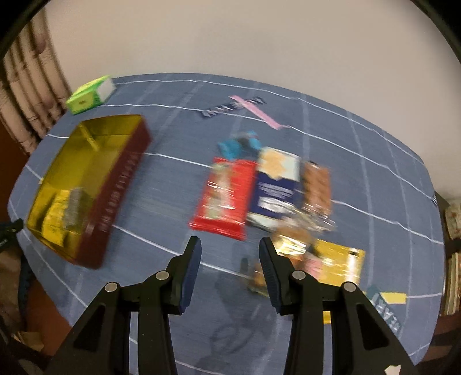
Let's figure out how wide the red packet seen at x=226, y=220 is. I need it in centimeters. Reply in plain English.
The width across the red packet seen at x=226, y=220 works out to 5.5 centimeters.
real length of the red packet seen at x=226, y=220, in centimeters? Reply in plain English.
Based on the photo, the length of the red packet seen at x=226, y=220 is estimated at 9.1 centimeters.
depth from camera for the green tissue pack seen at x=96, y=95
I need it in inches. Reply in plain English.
In this image, the depth of the green tissue pack seen at x=96, y=95 is roughly 12.6 inches.
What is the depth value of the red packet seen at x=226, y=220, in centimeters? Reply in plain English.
In camera coordinates, the red packet seen at x=226, y=220 has a depth of 19.4 centimeters.
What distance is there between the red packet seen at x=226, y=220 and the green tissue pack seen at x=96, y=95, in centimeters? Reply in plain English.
Between the red packet seen at x=226, y=220 and the green tissue pack seen at x=96, y=95, the distance is 47.6 centimeters.
